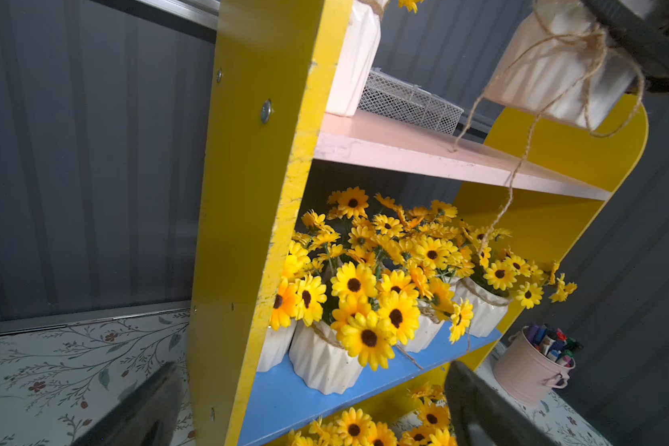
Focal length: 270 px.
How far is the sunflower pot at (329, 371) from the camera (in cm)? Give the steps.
Physical size ≈ 8.1 cm
Edge pixels: (297, 330), (345, 389)
Apparent size = √((345 - 297)² + (389 - 330)²) = 76 px
Distance = focal length × physical size / apparent size = 270 × 8.1 / 76 = 28.8 cm
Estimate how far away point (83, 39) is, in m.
0.316
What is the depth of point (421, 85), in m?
0.550
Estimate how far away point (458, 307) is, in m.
0.236
